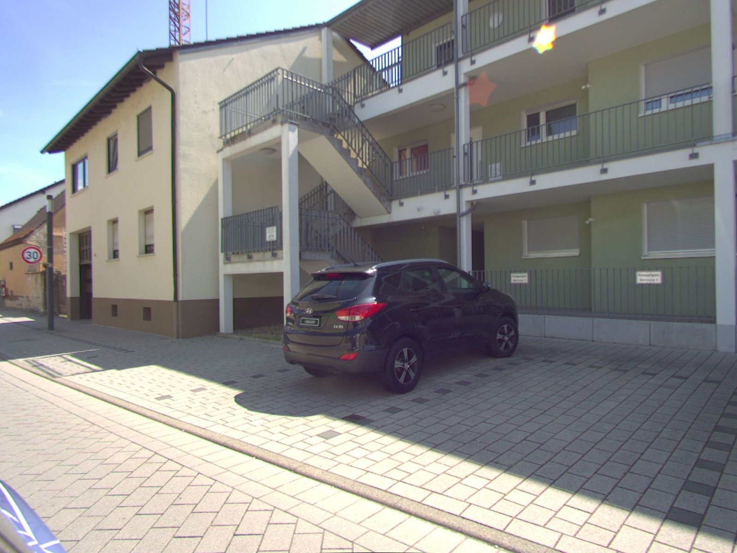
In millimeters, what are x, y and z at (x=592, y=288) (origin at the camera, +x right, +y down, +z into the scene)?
(5485, 285, 11175)

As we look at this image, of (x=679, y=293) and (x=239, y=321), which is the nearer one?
(x=679, y=293)

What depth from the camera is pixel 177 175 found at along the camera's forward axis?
470 inches

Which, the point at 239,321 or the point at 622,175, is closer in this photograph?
the point at 622,175

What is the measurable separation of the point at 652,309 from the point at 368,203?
734 centimetres

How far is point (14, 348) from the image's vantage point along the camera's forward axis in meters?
11.0

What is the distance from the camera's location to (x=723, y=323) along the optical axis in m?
7.52

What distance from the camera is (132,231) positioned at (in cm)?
1424

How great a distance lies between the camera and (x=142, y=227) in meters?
14.0

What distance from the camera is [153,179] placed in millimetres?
13088

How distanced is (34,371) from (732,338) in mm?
11736

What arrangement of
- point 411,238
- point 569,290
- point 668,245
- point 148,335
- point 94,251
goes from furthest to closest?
point 94,251 > point 411,238 > point 148,335 > point 569,290 > point 668,245

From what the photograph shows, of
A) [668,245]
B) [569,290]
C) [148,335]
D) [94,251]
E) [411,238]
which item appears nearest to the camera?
[668,245]

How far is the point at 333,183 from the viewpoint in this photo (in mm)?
12753

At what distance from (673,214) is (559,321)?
3.25m

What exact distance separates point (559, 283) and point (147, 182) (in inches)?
465

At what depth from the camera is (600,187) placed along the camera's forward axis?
10090 mm

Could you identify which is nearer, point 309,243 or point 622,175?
point 622,175

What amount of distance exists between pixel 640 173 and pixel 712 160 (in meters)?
1.15

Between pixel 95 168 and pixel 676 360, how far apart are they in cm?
1853

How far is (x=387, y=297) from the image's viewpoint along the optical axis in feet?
18.7

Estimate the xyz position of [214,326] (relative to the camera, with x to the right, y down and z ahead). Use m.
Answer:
(-4.14, 1.31, 12.50)

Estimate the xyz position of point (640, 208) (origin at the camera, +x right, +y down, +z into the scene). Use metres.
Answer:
(5.86, -1.43, 9.77)
